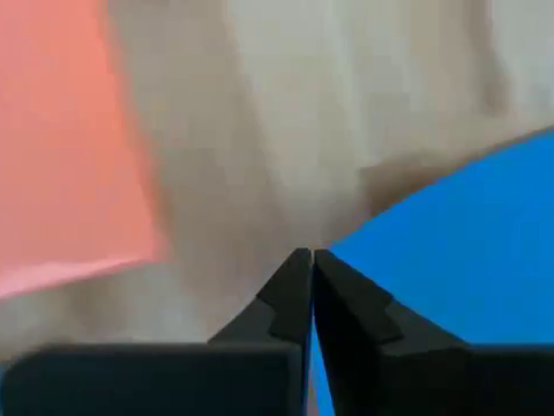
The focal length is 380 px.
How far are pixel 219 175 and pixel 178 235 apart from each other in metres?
0.028

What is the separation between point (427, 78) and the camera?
0.168 m

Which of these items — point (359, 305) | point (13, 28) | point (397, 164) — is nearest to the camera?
point (359, 305)

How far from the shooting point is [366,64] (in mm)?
160

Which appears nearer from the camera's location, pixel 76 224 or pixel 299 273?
pixel 299 273

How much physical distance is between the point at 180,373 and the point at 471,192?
0.576 ft

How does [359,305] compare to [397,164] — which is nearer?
[359,305]

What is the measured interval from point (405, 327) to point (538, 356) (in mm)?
29

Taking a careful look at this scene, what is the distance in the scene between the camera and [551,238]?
188mm

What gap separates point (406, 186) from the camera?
0.553 ft

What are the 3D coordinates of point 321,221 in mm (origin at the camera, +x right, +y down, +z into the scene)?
(19, 6, 159)

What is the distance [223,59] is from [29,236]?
95mm

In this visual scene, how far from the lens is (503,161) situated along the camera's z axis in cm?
17.8

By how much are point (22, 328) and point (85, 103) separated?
8.3 cm

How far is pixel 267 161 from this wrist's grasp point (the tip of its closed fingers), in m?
0.059

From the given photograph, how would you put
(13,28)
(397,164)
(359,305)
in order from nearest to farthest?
(359,305) → (13,28) → (397,164)

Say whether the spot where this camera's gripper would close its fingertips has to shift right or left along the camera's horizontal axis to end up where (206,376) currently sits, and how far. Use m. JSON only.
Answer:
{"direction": "left", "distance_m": 0.018}

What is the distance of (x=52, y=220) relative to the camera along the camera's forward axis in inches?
5.22

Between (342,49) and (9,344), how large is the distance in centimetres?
17.0

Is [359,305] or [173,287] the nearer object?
[359,305]

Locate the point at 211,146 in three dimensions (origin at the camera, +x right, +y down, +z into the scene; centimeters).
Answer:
(-2.5, -2.4, 14.6)

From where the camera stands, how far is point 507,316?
18.5cm

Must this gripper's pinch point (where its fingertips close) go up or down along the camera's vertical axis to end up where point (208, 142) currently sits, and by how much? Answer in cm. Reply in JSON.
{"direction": "up", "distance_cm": 4.4}

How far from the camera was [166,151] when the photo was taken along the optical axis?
0.142 m

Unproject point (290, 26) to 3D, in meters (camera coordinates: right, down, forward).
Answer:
(0.005, -0.073, 0.150)

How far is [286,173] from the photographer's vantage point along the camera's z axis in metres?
0.154

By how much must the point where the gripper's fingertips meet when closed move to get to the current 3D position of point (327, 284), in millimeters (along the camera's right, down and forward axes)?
(0, -2, -25)
